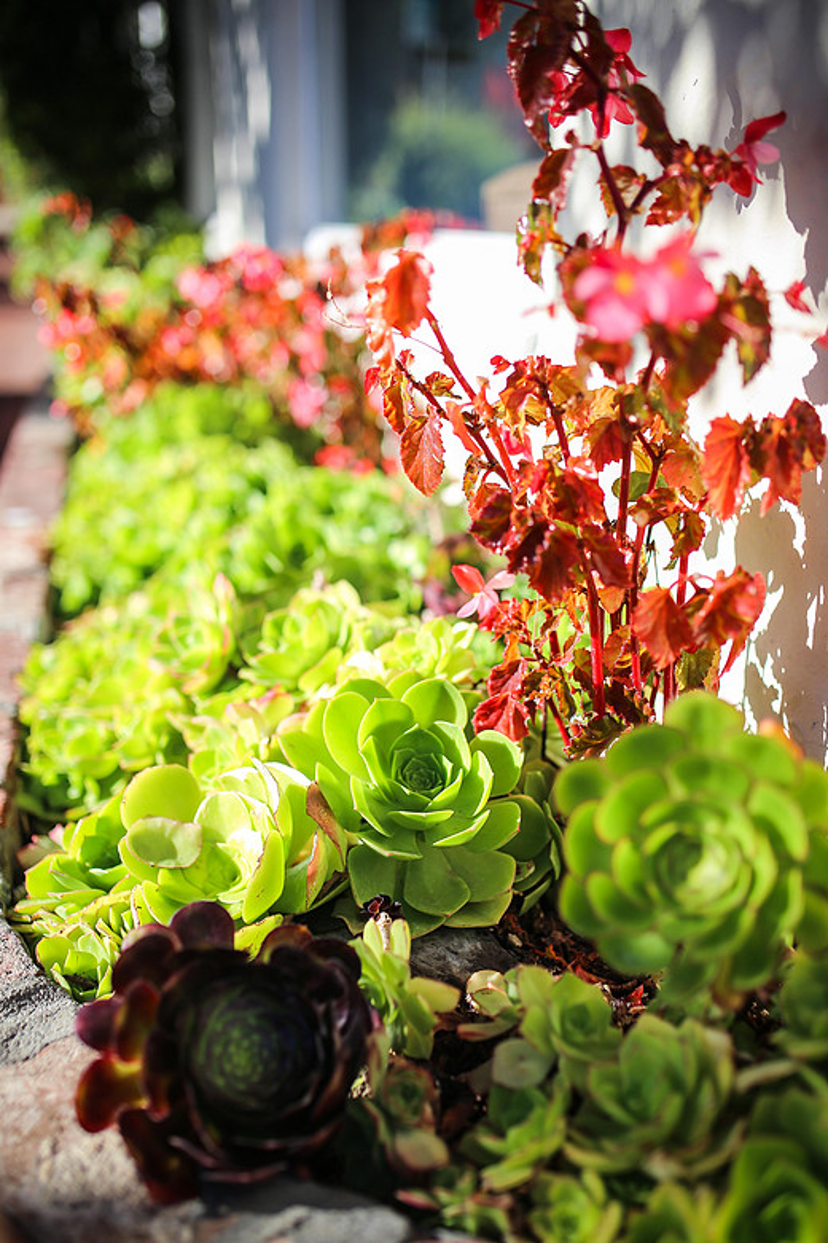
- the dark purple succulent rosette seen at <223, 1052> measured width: 131 mm
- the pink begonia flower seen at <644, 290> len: 56 mm
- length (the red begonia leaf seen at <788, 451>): 57 mm
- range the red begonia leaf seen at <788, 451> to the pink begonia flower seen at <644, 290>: 150 mm
